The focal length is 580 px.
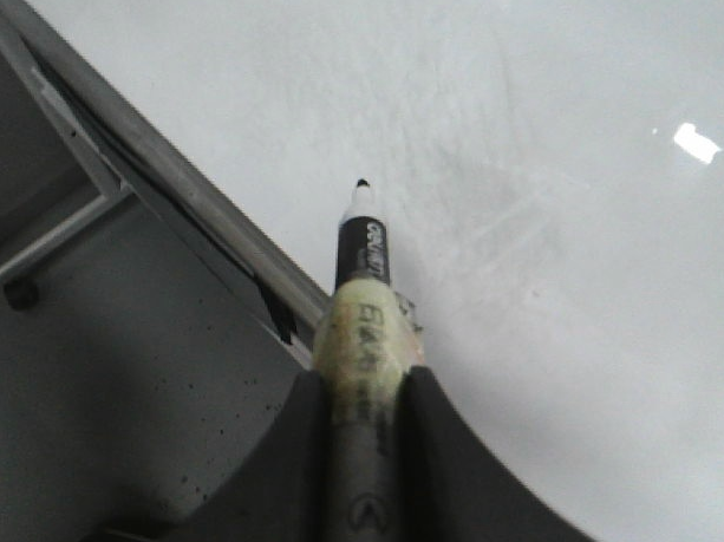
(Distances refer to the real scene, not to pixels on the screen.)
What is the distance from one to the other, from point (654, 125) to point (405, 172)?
0.097 m

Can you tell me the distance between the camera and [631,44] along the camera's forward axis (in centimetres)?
18.8

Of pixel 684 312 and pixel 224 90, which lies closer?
pixel 684 312

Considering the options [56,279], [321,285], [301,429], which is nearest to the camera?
[301,429]

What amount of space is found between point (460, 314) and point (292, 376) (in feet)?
3.096

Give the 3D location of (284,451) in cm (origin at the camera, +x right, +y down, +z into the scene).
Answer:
(-1.1, 2.6, 8.3)

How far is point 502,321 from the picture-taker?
23.8 cm

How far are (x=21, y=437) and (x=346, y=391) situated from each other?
4.015ft

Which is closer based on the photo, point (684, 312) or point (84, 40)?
point (684, 312)

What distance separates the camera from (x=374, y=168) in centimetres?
25.6

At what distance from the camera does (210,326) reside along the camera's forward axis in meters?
1.204

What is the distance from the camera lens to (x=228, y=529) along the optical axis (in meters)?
0.065

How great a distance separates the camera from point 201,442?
1.102 metres

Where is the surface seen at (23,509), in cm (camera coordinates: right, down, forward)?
(-60.6, 42.6, 105.3)

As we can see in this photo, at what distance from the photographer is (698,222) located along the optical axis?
189 mm

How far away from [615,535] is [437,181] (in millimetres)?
157

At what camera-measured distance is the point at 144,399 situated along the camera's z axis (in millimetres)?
1142

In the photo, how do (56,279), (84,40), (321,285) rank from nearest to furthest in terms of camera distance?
(321,285)
(84,40)
(56,279)

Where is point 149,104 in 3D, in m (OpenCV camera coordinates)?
(-0.116, -0.091, 0.317)

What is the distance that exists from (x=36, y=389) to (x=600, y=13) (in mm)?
1243

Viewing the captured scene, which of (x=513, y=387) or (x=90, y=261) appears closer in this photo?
(x=513, y=387)

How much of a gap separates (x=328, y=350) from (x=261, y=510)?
53mm

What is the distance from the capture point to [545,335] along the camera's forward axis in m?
0.228
